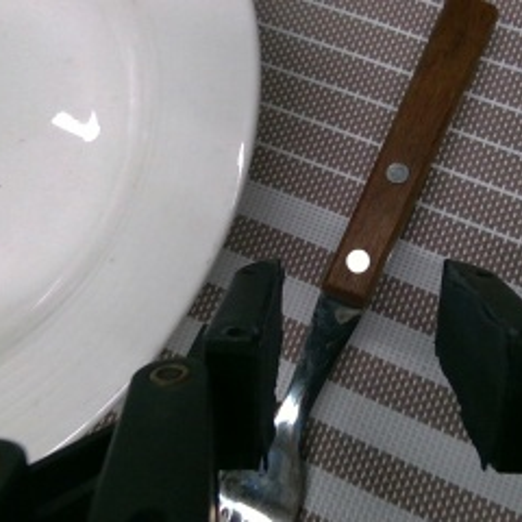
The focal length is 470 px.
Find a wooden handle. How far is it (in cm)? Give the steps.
Position in the image: (449, 61)
Endpoints: (385, 139), (430, 159)
Apparent size = √((430 − 385)² + (159 − 139)²) = 49 px
Physical size ≈ 1.4 cm
Depth = focal length × physical size / apparent size = 470 × 1.4 / 49 = 13.4 cm
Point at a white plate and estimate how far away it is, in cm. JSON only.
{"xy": [55, 114], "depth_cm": 15.1}
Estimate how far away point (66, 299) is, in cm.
12.6
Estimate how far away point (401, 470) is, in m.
0.128
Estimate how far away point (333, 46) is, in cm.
15.4
